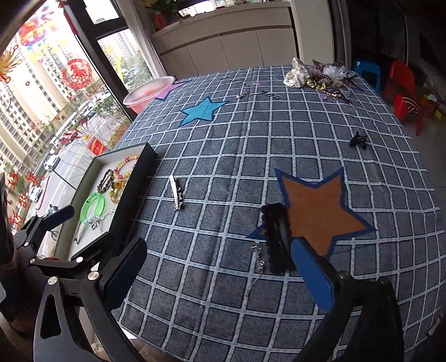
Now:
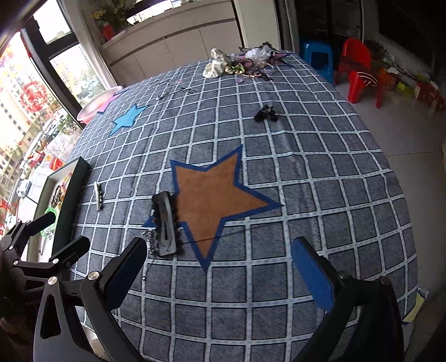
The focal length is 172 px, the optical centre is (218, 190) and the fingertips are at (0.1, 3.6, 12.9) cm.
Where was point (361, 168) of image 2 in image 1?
[421, 204]
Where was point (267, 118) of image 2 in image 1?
[358, 145]
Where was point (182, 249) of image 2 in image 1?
[296, 264]
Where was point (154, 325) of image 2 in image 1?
[248, 341]
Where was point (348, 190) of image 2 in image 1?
[414, 222]
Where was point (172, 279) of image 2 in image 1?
[282, 295]
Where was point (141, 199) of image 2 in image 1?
[243, 206]
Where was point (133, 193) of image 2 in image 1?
[231, 198]
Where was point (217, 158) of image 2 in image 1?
[323, 176]
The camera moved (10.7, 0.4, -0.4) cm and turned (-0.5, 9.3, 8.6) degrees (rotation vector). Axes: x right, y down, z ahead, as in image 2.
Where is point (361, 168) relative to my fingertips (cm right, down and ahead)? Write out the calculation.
In image 1: (421, 204)
Lens distortion: too large to triangulate
Depth ~ 17.0 cm
Right of the camera ~ 19.2 cm
Down from the camera ~ -2.9 cm
From the fingertips = (right, down, depth) - fingertips = (19.2, -2.9, 17.0) - (0.1, 3.6, 12.9) = (19.1, -6.5, 4.1) cm
Is that point where the fingertips would close? no
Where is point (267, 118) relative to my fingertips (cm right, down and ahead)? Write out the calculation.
In image 1: (358, 145)
Lens distortion: too large to triangulate
Depth ~ 24.7 cm
Right of the camera ~ 7.7 cm
Down from the camera ~ -11.3 cm
From the fingertips = (right, down, depth) - fingertips = (7.7, -11.3, 24.7) - (0.1, 3.6, 12.9) = (7.6, -14.9, 11.8) cm
Is that point where the fingertips would close? no
